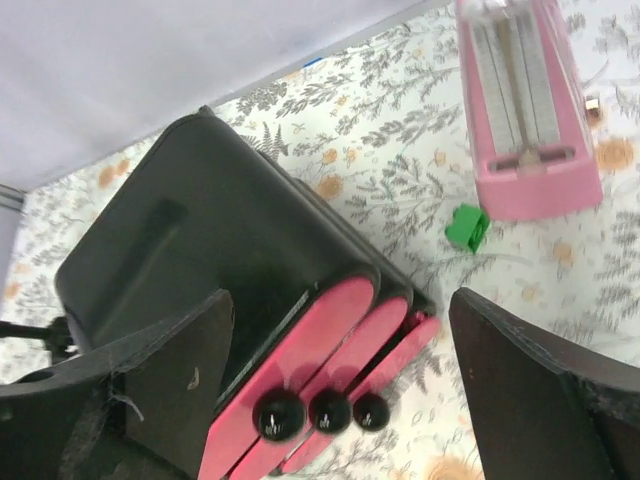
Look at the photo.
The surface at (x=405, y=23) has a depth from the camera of 48.4 cm.
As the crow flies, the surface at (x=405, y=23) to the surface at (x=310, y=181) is 20.9 cm.
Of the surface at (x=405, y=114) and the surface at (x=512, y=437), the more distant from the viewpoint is the surface at (x=405, y=114).
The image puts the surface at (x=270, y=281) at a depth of 23.4 cm.
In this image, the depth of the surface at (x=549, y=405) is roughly 7.5 cm.
